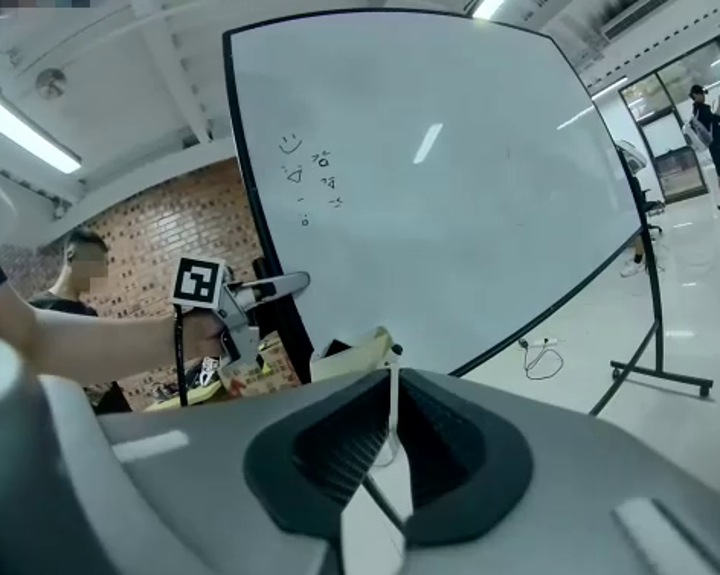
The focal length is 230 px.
Of the surface at 197,252 and the surface at 357,337, the one nearer the lens is the surface at 357,337.
Of the whiteboard near 447,212 and the surface at 588,302, the one nearer the lens is the whiteboard near 447,212.
Of the surface at 401,159 and the surface at 244,331, the one nearer the lens is the surface at 244,331.
Of the surface at 435,183 and the surface at 192,304, the one nearer the lens is the surface at 192,304.
